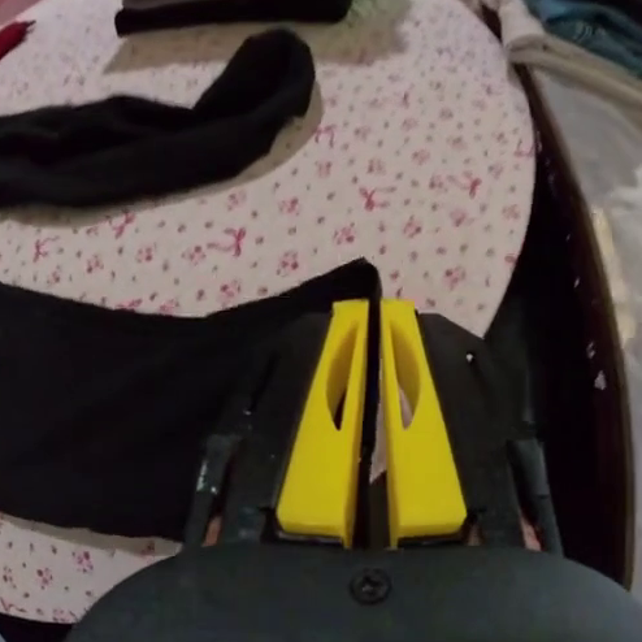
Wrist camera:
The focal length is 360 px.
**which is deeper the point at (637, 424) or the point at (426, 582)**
the point at (637, 424)

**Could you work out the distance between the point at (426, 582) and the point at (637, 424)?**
10.5 inches

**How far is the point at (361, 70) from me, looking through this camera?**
13.9 inches

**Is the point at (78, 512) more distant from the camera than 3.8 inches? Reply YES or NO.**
YES

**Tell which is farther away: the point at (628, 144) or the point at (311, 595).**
the point at (628, 144)

